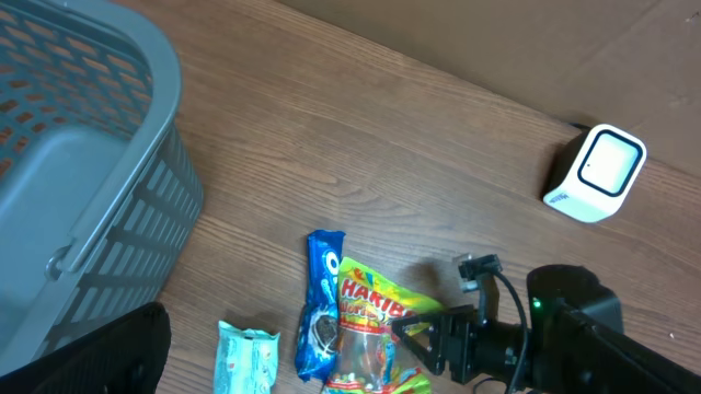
How should I move, left or right, to get my gripper in line with the grey basket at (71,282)?
left
How should I move, left or right, to get my gripper in line with the blue packet at (314,360)?
left
Would the gripper still be short of the blue packet at (314,360) after advancing 40 cm in the direction it points? Write 1 for yes and 0 for no.
0
Does pointing the jaws straight at the blue packet at (314,360) require an upward or a downward shift in the gripper camera image?
down
Along the approach vector, what's the offset from the TCP to the grey basket?
9.6 cm
